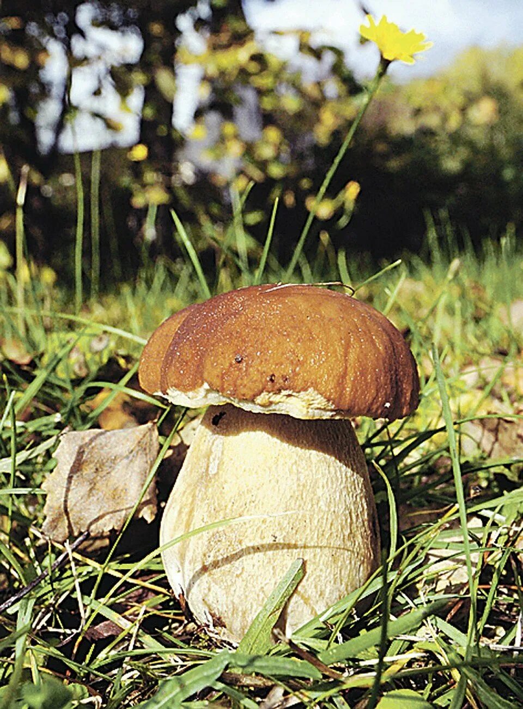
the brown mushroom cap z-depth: 35.8 cm
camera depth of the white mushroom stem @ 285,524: 38.7 cm
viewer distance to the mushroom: 39.5 cm
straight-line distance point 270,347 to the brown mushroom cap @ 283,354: 0.6 cm
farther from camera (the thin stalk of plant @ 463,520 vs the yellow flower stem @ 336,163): The yellow flower stem
